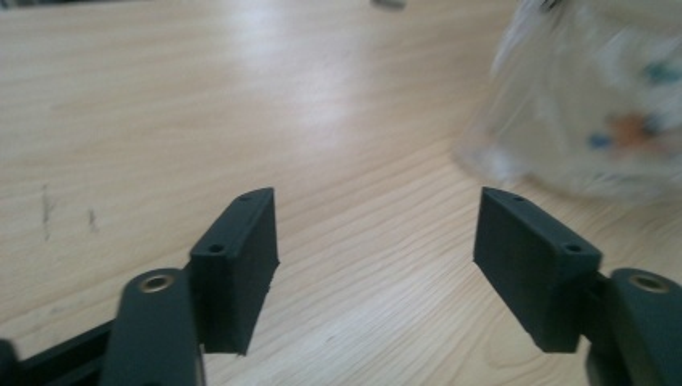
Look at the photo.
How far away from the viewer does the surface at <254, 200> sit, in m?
0.095 metres
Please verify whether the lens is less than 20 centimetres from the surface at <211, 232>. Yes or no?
Yes
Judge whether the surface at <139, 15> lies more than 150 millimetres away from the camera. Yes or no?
Yes
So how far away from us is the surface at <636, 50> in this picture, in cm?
18.3 centimetres
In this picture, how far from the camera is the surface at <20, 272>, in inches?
6.7 inches
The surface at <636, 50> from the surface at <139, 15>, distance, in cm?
42.0 centimetres
